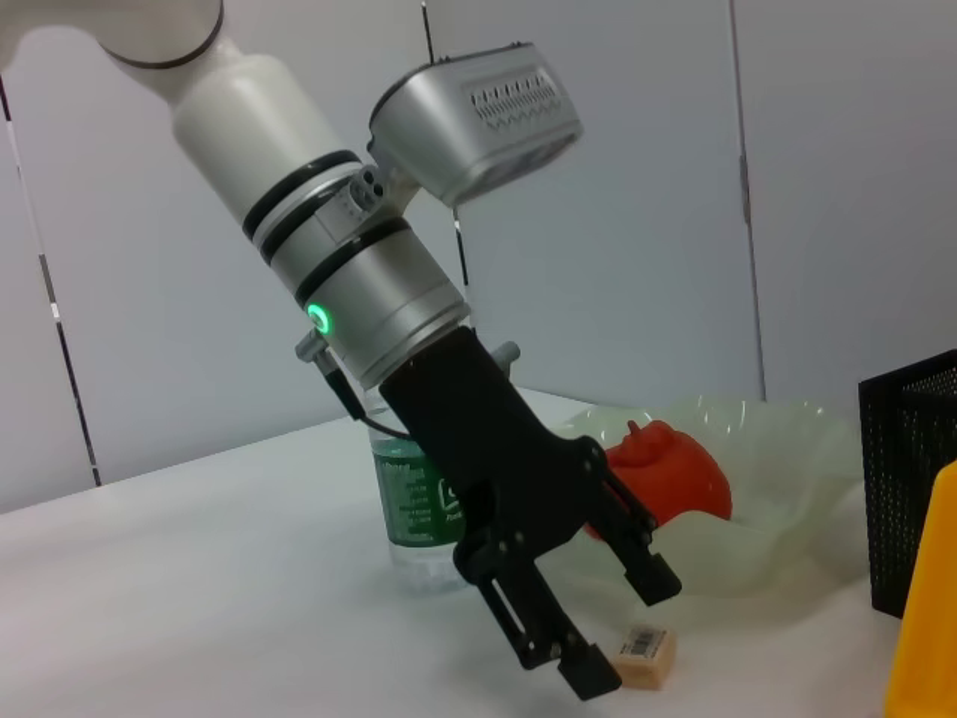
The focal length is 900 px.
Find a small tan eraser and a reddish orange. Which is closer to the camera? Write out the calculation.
Small tan eraser: at (646, 652), depth ≈ 39.5 cm
Reddish orange: at (666, 471), depth ≈ 50.1 cm
Comparison: 39.5 < 50.1
Answer: small tan eraser
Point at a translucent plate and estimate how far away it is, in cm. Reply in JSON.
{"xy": [763, 479], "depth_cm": 55.7}
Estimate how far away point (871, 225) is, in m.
0.56
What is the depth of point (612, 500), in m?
0.36
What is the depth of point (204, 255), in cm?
87.1
